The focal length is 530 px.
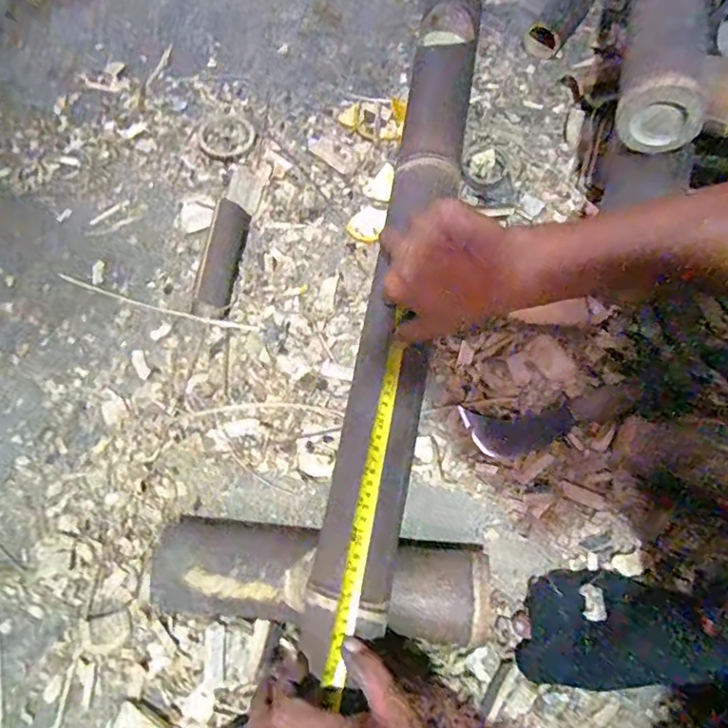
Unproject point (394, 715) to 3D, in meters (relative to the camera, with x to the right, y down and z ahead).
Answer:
(0.022, 0.248, 0.377)

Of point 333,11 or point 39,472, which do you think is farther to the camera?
point 333,11

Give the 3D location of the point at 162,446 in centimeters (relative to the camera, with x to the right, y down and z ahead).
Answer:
(-21.6, 8.8, 57.2)

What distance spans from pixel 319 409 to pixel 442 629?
0.248 metres

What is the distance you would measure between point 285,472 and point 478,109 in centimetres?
53.6

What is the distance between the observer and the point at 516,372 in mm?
600

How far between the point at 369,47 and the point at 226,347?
498 millimetres

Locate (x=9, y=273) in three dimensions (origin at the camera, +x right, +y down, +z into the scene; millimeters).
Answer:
(-433, -111, 653)

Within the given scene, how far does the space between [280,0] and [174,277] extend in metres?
0.477

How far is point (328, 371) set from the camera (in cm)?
60.1

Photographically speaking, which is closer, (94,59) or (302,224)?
(302,224)

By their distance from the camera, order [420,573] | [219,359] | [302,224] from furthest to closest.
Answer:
[302,224] → [219,359] → [420,573]

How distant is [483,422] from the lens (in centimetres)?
58.3

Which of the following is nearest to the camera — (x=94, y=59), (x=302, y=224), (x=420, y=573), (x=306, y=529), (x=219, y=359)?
(x=420, y=573)

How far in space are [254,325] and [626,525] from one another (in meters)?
0.452

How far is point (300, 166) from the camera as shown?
69.6 cm

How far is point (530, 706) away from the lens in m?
0.492

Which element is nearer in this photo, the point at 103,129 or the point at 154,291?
the point at 154,291

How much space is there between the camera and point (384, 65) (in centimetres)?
75.9

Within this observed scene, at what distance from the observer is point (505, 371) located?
0.601 metres

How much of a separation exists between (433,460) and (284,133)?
478 mm

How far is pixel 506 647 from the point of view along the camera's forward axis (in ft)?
1.662

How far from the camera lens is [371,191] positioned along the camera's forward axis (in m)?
0.683
